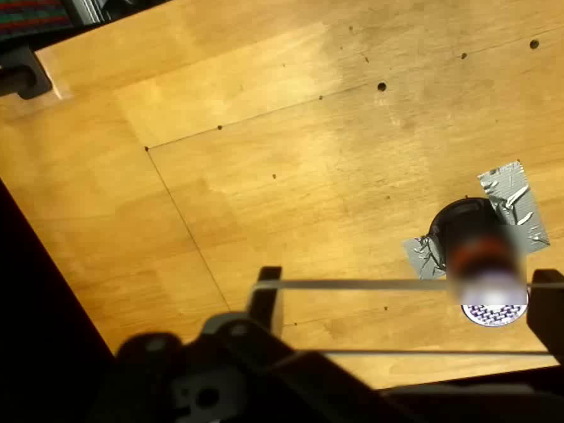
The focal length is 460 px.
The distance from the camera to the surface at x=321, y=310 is 67cm.
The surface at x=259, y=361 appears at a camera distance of 10cm.
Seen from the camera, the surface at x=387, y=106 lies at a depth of 52cm.
